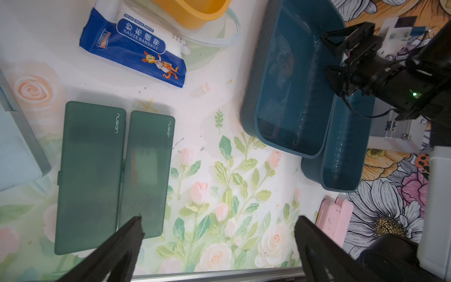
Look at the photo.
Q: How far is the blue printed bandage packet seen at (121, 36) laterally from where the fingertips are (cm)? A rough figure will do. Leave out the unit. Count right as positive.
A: -14
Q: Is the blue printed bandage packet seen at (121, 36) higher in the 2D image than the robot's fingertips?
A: yes
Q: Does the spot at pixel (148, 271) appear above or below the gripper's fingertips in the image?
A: below
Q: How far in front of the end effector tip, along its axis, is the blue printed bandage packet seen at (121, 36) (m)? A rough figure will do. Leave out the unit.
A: 0.19
